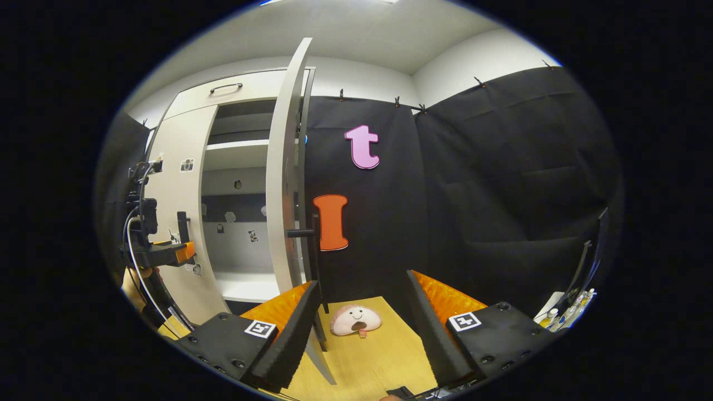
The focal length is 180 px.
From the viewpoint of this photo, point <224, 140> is 51.3 cm away.
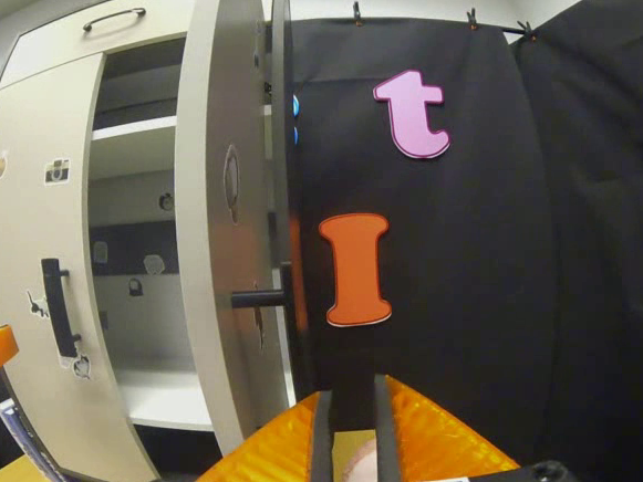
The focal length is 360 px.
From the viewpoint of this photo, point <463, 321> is 76.9 cm away.
